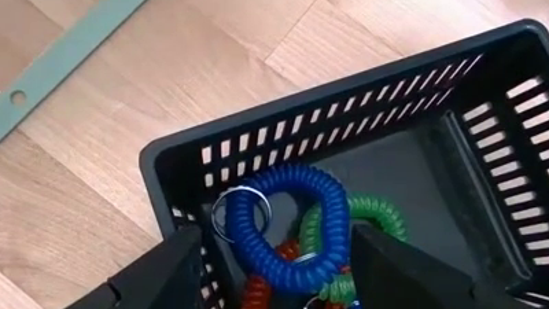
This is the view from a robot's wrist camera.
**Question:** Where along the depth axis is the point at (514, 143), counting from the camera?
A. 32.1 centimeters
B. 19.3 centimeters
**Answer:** B

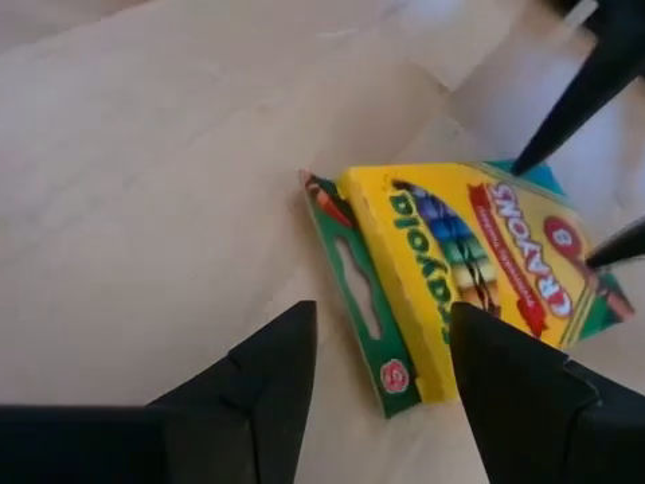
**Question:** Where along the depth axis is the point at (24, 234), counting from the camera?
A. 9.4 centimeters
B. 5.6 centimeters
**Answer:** A

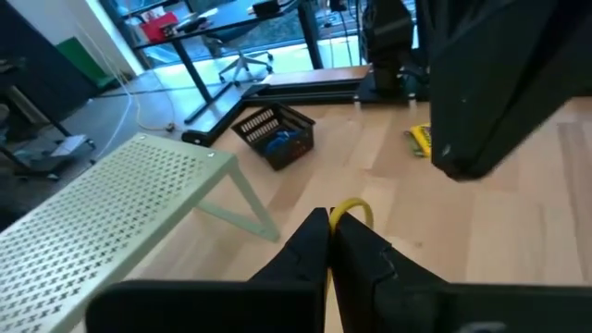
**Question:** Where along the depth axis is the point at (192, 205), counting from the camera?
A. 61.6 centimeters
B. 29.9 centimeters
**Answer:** B

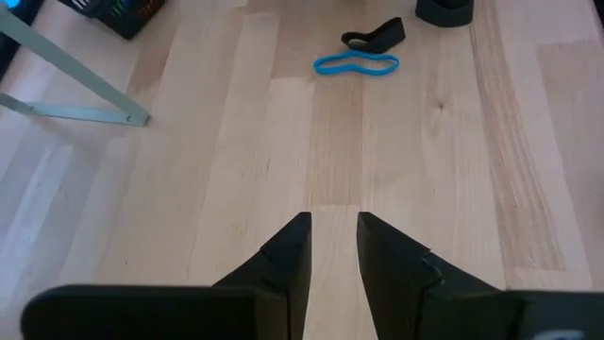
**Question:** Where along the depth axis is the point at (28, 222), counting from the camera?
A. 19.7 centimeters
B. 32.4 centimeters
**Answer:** B

